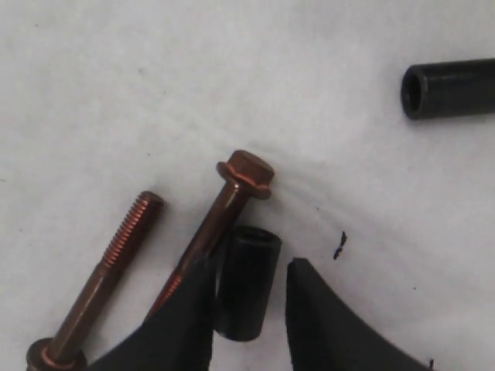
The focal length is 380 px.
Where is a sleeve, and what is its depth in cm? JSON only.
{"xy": [246, 286], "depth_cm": 12.1}
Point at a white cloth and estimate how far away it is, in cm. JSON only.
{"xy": [155, 86], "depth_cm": 12.6}
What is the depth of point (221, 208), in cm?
12.2
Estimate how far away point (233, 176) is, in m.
0.119
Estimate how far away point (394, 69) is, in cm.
12.8
